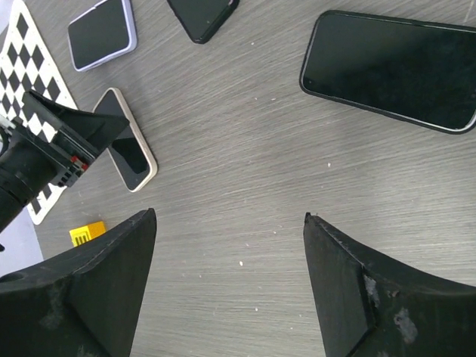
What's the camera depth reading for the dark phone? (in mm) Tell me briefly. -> About 266 mm from the camera.
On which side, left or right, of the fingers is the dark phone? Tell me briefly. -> Should be right.
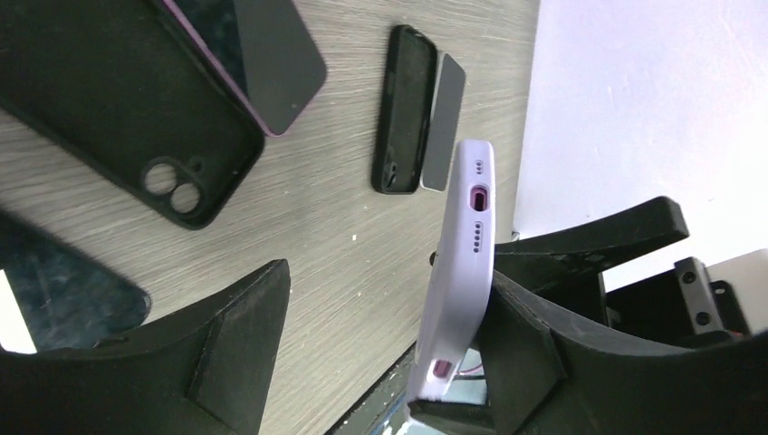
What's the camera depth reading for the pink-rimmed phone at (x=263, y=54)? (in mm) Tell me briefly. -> About 230 mm from the camera.
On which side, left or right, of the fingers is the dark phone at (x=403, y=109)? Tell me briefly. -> Should be right.
